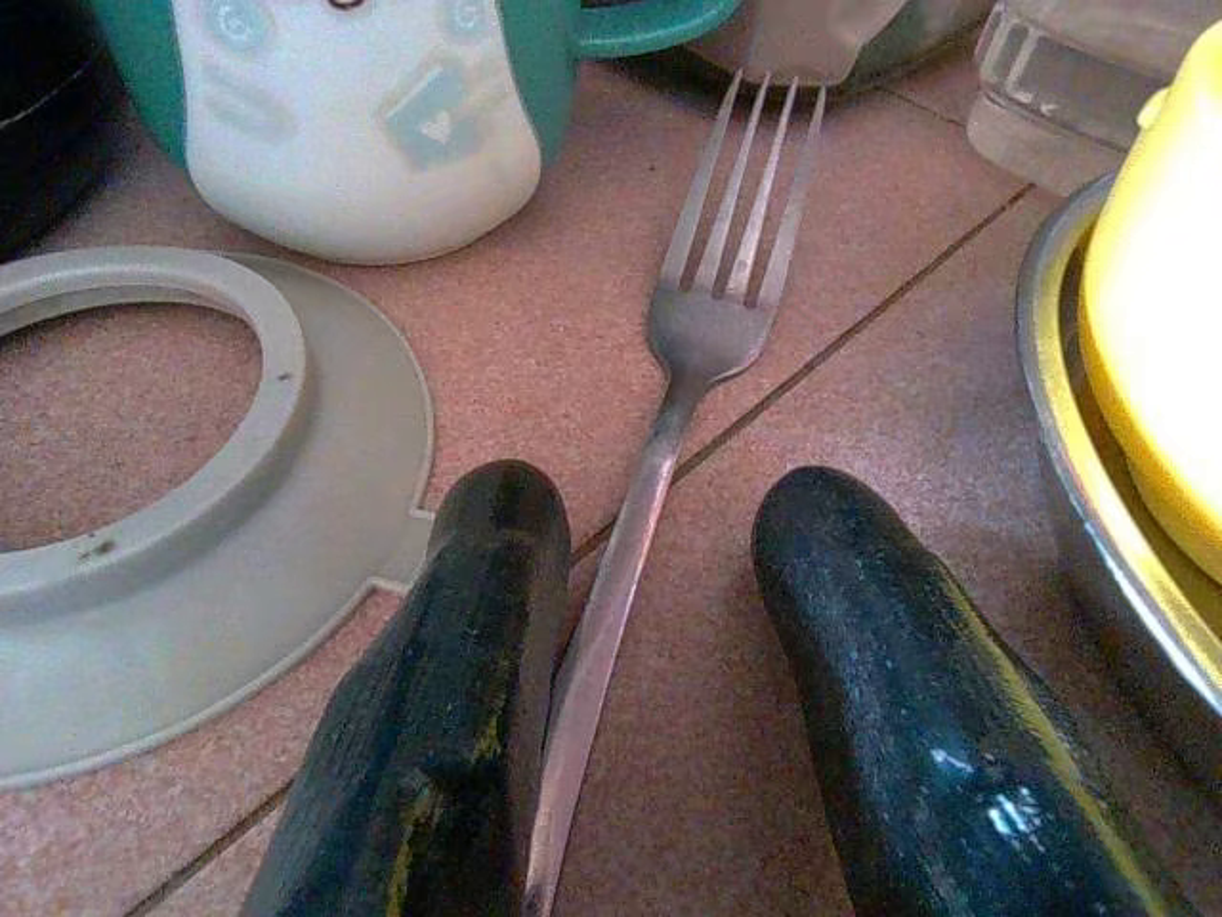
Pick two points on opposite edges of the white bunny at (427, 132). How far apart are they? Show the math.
Physical size ≈ 6.1 cm
Edges: (184, 132), (562, 132)
Size in the image = 562 − 184 = 378 px
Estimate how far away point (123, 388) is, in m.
0.123
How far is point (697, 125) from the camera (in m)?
0.190
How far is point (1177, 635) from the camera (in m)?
0.072
